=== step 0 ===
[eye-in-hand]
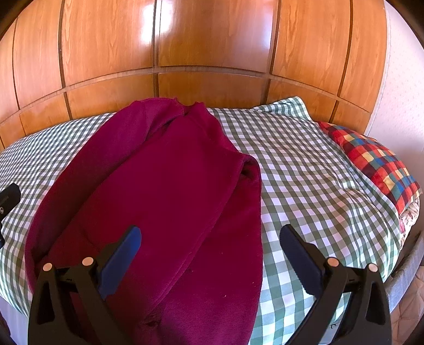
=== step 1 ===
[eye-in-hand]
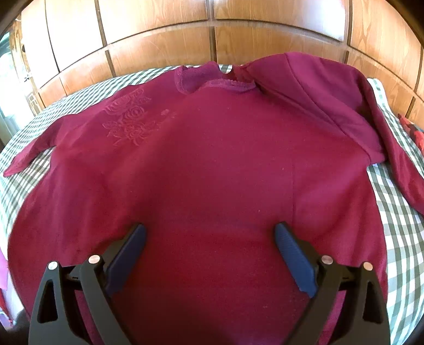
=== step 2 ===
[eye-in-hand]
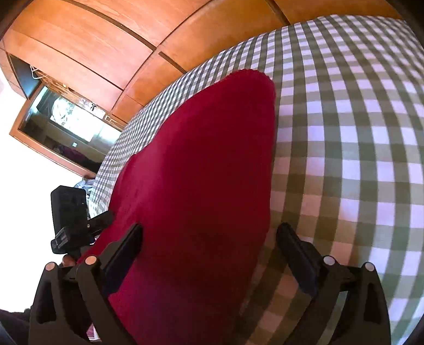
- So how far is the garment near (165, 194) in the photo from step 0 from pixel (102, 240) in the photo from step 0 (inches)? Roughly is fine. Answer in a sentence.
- They're about 4 in apart.
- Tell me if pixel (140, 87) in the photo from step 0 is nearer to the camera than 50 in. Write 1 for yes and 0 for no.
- 1
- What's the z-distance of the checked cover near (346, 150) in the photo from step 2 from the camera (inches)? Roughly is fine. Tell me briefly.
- About 4 in from the camera.
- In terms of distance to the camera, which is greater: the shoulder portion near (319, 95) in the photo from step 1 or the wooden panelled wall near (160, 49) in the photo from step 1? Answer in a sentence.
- That would be the wooden panelled wall.
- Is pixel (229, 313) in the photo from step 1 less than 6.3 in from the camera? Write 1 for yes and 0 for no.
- 1
